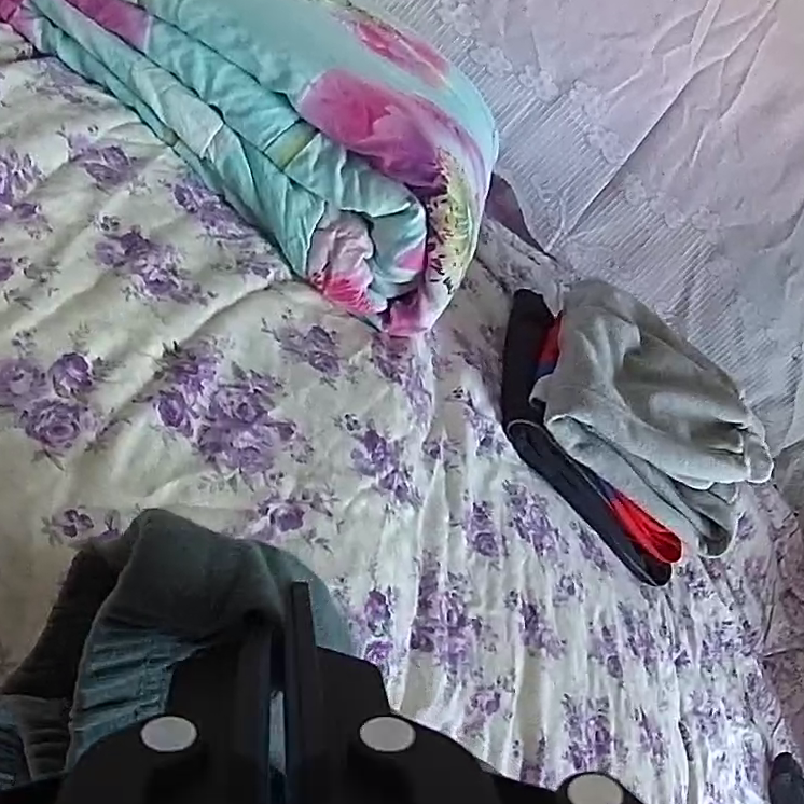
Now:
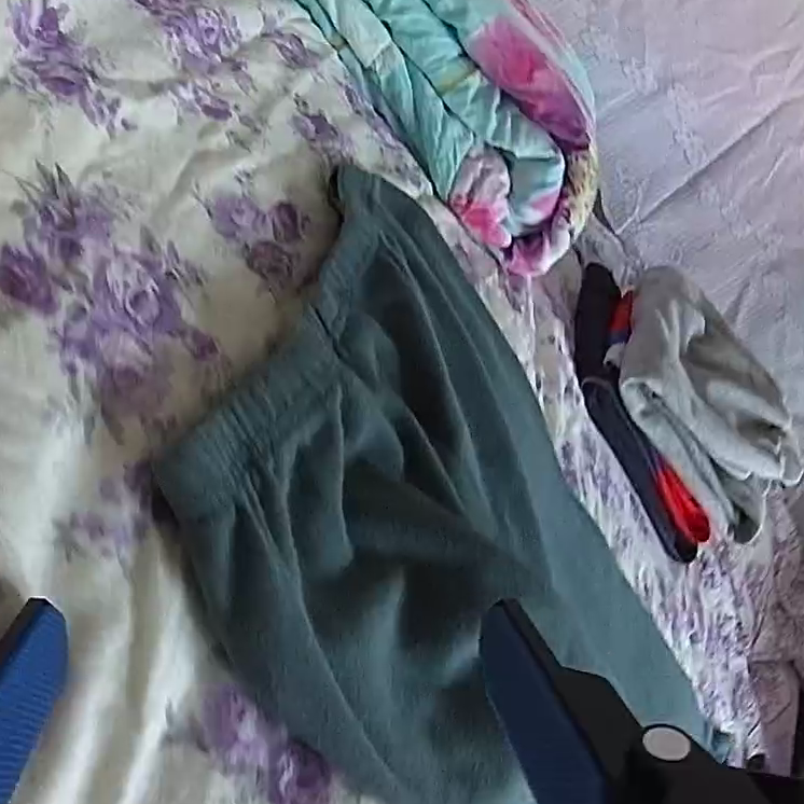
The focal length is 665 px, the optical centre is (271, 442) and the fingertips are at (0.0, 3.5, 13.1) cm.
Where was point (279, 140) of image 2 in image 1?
[71, 281]
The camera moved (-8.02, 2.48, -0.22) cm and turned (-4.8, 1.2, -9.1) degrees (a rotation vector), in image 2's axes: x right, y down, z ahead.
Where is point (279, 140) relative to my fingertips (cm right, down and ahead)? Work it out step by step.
In image 1: (71, 281)
Lens distortion: noticeable, but triangulation still works here
Without the rotation = (71, 281) rotated by (4.8, -1.2, 9.1) degrees = (84, 188)
Shift in x = 84 − 279 = -195 px
Pixels from centre = 84 − 271 = -187 px
Depth = (focal length × move right − pixels from centre × move ahead) / shift = (665 × (-8.02) − (-187) × (-0.22)) / (-195) = (-5333.3 − 41.14) / (-195) = -5374.44 / (-195) = 27.6 cm
Right of the camera ≈ 0.3 cm
Down from the camera ≈ -13.5 cm
From the fingertips = (right, down, depth) − fingertips = (0.3, -13.5, 27.6) − (0.0, 3.5, 13.1) = (0.3, -17.0, 14.5) cm
Between the fingers? no
